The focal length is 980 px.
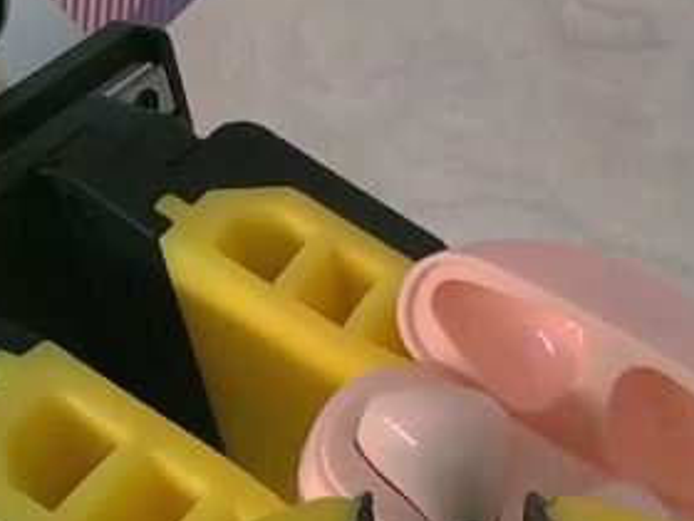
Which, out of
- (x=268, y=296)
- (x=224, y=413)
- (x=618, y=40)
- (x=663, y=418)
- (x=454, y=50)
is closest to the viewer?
(x=663, y=418)

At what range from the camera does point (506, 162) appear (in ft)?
1.680

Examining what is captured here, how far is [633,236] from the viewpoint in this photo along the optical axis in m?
0.460

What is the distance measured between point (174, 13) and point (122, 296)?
66.5 cm

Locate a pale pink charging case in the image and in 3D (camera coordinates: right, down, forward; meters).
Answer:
(606, 415), at (0.028, 0.017, 0.104)

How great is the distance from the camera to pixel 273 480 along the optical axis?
14.8 cm

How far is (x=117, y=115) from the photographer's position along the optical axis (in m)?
0.140

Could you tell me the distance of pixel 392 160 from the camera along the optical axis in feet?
1.795

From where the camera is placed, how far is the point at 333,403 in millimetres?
109

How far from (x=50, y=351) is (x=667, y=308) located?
0.226 feet

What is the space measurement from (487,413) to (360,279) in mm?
31

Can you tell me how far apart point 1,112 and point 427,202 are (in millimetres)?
390

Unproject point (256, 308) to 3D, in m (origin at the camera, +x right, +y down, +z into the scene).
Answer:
(-0.011, 0.006, 0.123)

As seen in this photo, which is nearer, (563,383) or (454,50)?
(563,383)

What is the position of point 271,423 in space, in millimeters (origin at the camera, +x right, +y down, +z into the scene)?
(-10, 22, 138)

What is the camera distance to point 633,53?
50.9cm

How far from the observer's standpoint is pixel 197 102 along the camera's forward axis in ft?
2.109

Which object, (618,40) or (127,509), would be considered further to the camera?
(618,40)
